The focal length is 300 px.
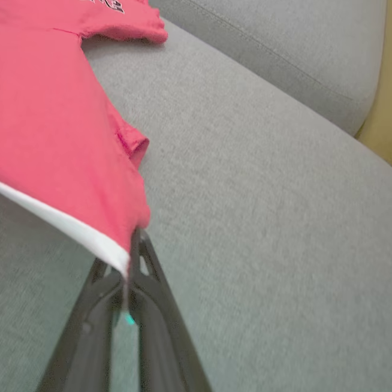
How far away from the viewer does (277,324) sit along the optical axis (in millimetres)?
212

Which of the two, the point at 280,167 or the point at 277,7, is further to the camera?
the point at 277,7

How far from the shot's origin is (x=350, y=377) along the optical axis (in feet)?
0.736

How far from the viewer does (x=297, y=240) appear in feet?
0.833

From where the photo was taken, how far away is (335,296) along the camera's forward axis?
24.8 cm

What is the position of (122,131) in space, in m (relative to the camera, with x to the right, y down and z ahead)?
(-0.050, -0.044, 0.200)

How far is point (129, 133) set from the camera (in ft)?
0.666

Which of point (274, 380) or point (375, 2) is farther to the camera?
point (375, 2)

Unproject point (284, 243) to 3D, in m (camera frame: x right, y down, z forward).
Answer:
(0.065, 0.036, 0.246)

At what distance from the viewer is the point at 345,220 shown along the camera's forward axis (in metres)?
0.295

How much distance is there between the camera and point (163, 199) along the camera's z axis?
0.689 ft

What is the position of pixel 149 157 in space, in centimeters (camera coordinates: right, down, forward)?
(-3.4, -2.8, 21.8)

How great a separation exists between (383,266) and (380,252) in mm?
13

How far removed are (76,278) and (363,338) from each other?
8.52 inches

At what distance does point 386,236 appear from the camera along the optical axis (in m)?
0.317

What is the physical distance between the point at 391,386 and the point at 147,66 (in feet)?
1.036

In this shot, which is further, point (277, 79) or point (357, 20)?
point (357, 20)

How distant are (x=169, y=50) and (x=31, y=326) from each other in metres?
0.270

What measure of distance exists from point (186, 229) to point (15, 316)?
12.0 centimetres

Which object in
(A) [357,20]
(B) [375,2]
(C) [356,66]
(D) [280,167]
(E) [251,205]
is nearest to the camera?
(E) [251,205]

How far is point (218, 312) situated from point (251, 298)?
1.10 inches

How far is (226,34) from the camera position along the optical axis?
45.3cm

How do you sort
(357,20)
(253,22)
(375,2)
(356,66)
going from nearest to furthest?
(253,22), (356,66), (357,20), (375,2)
